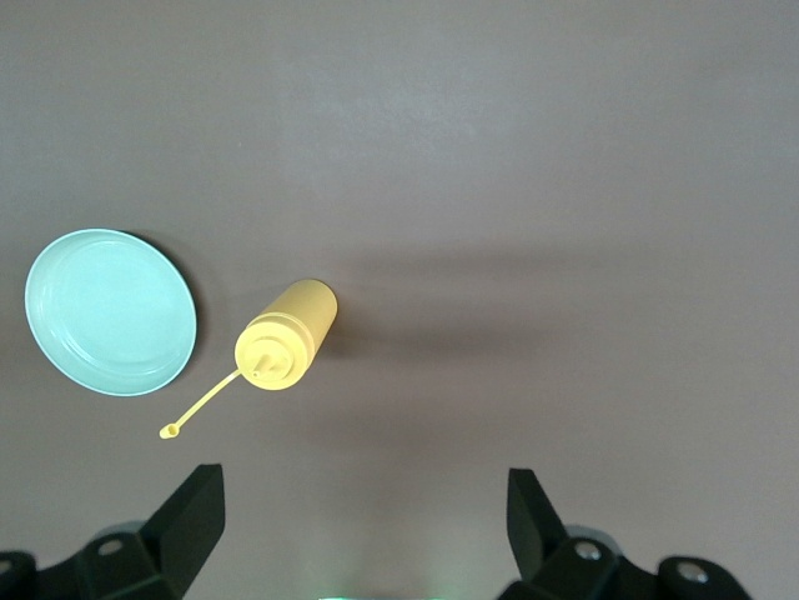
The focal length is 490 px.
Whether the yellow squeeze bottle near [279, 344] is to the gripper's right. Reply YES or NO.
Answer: NO
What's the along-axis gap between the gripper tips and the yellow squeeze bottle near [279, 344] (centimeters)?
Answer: 22.8
